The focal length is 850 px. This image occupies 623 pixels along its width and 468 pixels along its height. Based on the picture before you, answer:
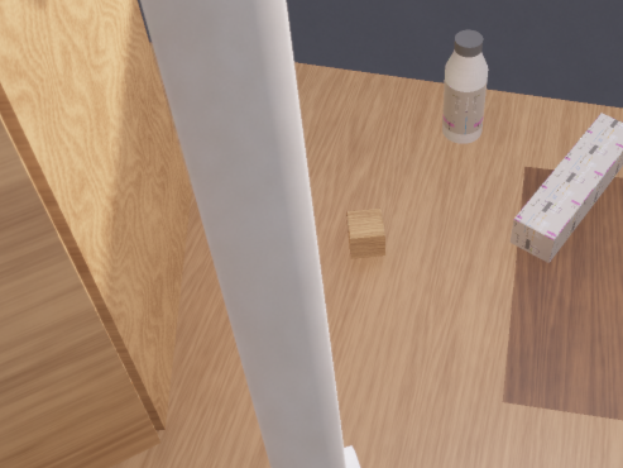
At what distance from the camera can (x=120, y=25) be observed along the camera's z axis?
0.701m

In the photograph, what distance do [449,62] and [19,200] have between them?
0.538 metres

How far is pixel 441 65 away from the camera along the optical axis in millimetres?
1341

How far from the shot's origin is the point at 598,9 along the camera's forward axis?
1179 mm

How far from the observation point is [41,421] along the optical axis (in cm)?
66.6

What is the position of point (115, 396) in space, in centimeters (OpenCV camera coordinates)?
(-15.3, 12.8, 68.7)

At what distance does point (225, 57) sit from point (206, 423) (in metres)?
0.579

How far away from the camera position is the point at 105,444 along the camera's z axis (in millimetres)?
729

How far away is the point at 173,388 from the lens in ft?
2.636

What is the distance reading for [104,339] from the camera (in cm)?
63.1

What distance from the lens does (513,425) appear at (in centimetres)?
74.9

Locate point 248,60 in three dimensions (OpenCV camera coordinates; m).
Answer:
(-0.018, -0.051, 0.250)

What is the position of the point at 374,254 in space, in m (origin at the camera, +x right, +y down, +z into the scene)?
(0.066, 0.021, 0.876)

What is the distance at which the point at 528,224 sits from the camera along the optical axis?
83.8 cm
